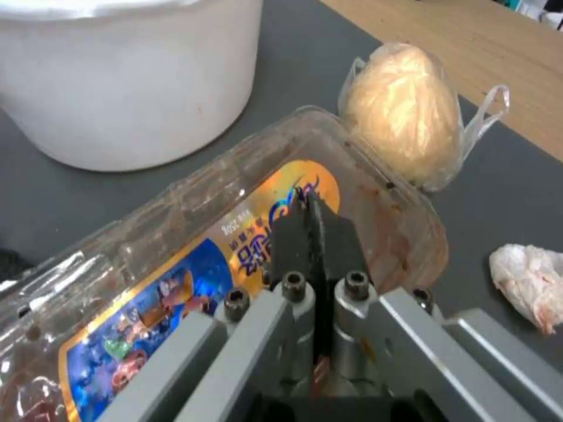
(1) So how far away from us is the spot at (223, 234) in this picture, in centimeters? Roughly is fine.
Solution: 13 cm
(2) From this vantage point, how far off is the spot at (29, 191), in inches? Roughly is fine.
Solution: 8 in
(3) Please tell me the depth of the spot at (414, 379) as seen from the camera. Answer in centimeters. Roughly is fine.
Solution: 7 cm
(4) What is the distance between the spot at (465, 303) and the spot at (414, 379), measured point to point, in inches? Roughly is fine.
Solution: 5 in
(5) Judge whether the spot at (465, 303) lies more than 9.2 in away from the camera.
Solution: No
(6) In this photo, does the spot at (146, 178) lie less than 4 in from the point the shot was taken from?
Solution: No
